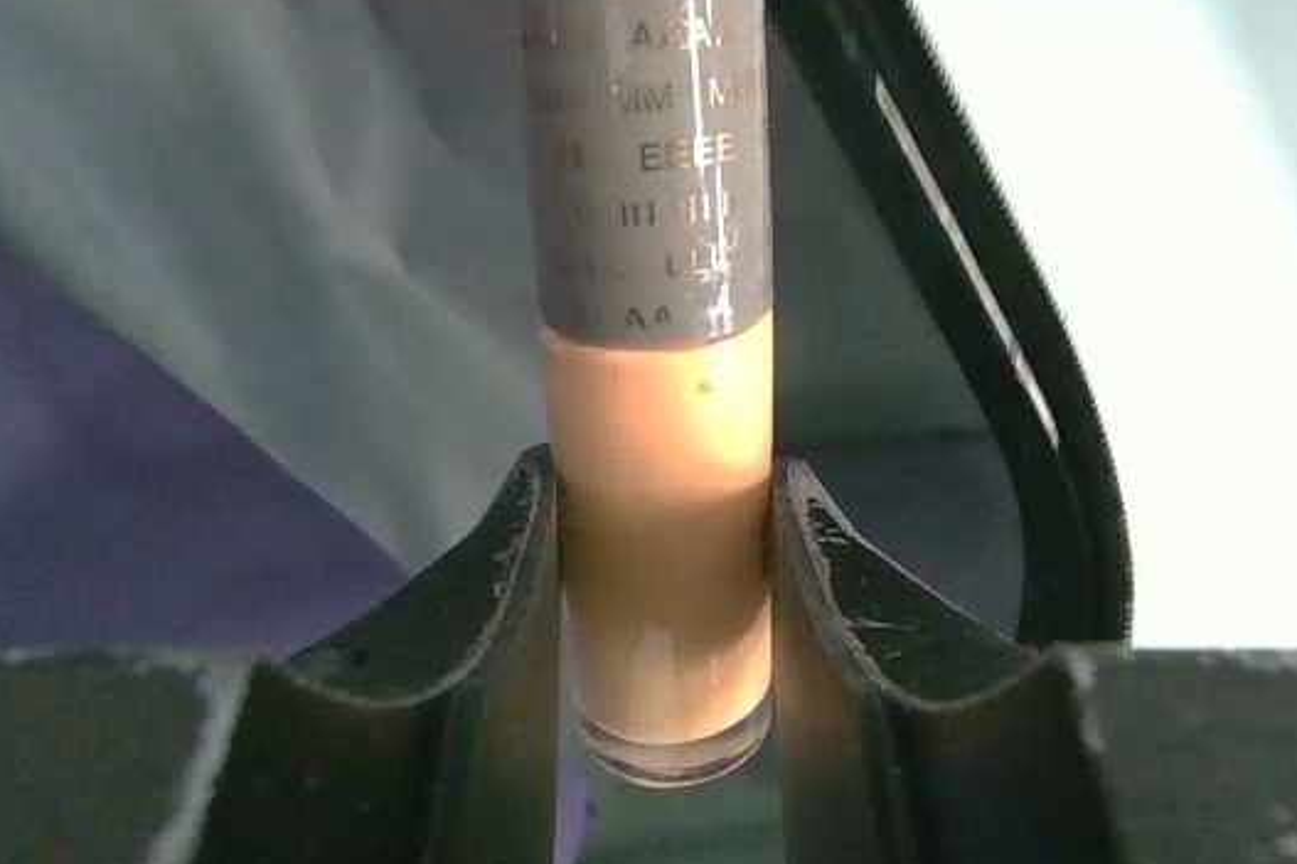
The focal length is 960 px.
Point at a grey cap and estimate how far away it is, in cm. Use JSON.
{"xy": [643, 30], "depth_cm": 9.9}
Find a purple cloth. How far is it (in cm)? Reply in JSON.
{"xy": [79, 505], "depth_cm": 15.1}
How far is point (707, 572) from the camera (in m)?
0.12
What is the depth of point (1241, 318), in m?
0.34
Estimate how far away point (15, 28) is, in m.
0.18
